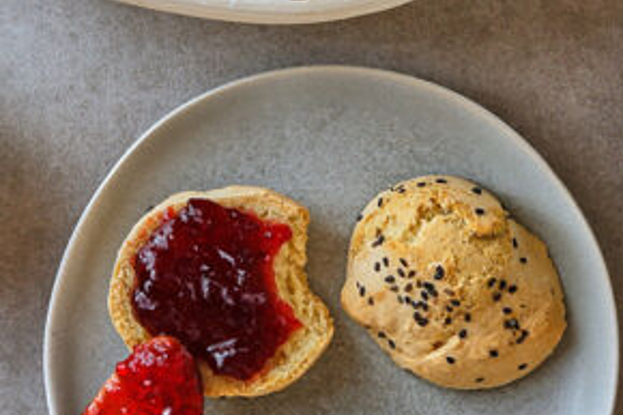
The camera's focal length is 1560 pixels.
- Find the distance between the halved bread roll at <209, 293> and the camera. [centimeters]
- Approximately 55.3 centimeters.
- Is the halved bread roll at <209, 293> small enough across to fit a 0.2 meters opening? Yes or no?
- Yes.
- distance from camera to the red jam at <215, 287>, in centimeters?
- Approximately 55.3 centimeters.
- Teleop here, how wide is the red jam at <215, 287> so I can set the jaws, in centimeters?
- Approximately 6.2 centimeters.
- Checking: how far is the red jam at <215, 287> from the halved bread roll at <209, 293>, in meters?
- Approximately 0.003 meters.
